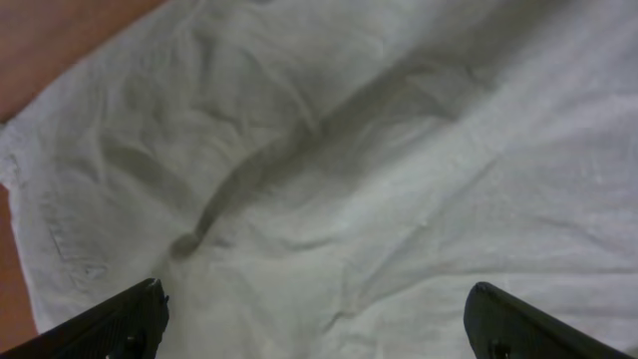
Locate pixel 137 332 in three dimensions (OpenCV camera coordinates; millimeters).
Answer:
(-44, 38, 80)

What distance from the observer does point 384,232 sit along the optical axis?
207mm

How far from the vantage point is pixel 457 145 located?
18.5cm

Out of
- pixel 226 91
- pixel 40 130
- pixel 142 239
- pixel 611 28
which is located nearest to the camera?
pixel 611 28

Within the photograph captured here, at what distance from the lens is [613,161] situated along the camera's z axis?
0.161 metres

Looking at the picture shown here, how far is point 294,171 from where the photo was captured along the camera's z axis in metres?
0.223

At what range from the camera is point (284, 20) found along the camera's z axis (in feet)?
0.696

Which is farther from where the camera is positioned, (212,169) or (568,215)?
(212,169)

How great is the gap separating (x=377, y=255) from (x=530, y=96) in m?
0.126

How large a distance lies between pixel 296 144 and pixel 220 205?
80 mm

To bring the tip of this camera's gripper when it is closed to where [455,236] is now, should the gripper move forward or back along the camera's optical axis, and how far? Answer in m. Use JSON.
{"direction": "forward", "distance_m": 0.097}

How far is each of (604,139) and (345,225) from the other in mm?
146

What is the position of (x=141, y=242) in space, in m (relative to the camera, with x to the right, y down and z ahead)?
(-0.155, 0.057, 0.285)

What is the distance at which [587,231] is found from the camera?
0.168m

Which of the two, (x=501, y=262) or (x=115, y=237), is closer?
(x=501, y=262)

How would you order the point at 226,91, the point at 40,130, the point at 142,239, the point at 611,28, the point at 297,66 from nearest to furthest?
1. the point at 611,28
2. the point at 297,66
3. the point at 226,91
4. the point at 142,239
5. the point at 40,130

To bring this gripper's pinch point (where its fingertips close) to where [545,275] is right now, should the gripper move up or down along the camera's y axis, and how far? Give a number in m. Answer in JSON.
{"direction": "down", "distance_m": 0.019}

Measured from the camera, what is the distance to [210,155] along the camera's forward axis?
247 mm

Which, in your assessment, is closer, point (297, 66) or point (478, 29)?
point (478, 29)

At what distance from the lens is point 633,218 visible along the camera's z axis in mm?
161

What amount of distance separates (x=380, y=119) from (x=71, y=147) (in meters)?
0.289

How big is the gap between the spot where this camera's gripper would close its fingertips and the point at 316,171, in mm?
129

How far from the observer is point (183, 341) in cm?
28.1

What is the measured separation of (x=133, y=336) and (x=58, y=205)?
1.056 ft

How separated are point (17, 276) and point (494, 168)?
19.11 inches

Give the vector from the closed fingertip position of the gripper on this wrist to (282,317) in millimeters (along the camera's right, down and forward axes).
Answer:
(-25, 70, 147)

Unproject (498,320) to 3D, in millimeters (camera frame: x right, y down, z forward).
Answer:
(45, 35, 79)
